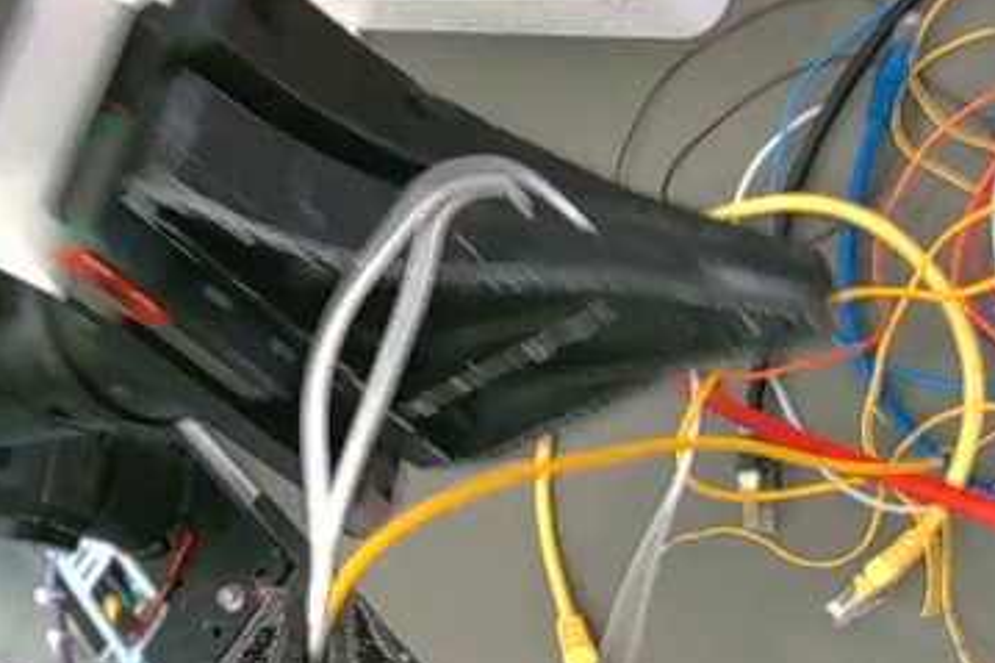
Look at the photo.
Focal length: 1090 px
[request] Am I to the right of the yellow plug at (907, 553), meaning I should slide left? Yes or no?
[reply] No
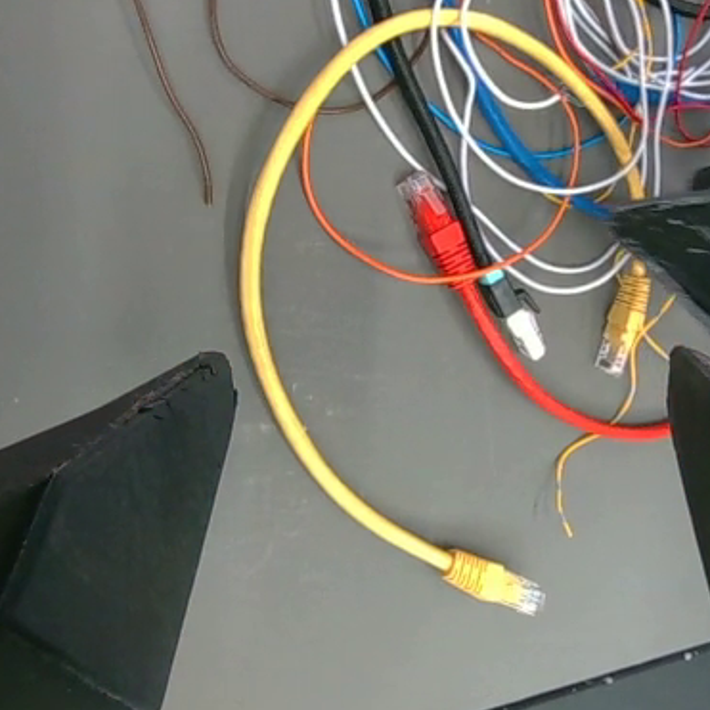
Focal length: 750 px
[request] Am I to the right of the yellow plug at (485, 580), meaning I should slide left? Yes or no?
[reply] No
